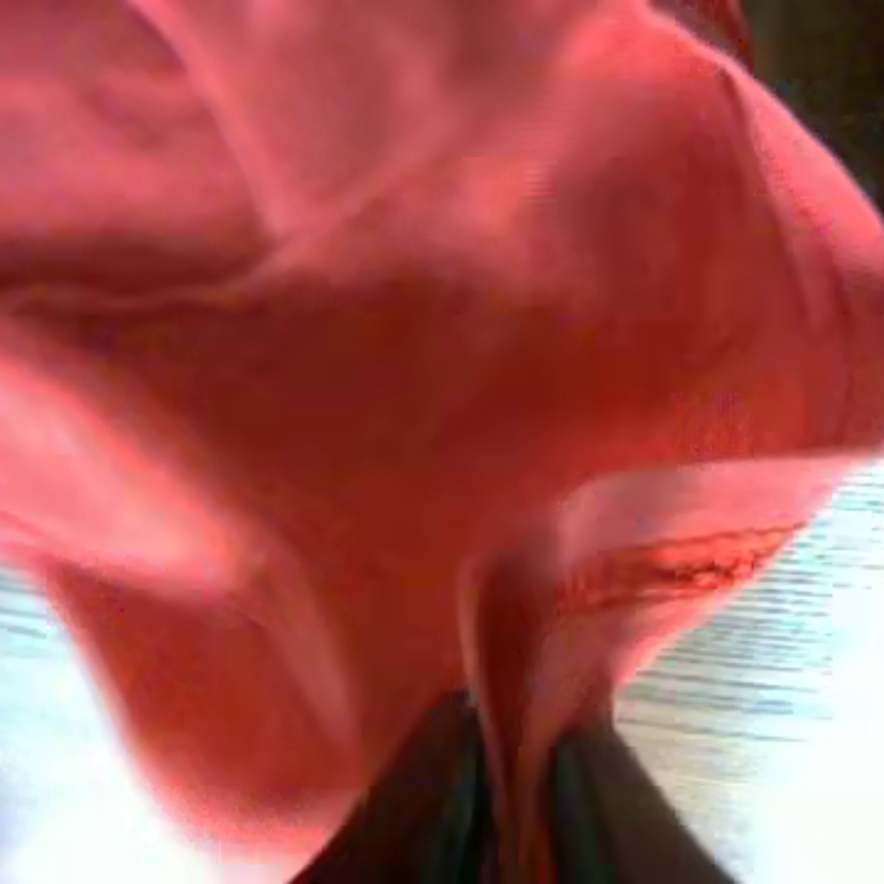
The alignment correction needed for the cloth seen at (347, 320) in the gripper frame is 1 inch left and 1 inch up.
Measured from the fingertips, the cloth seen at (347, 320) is 4 inches away.
